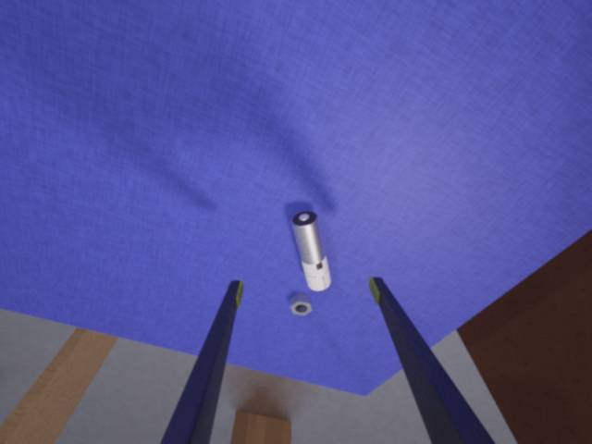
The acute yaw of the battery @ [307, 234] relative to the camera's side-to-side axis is 78°.
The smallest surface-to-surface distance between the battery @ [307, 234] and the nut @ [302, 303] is 2.7cm.
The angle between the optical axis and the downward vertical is 34°.
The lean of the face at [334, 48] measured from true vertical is 90°.
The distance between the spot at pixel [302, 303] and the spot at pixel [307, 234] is 9.2cm.
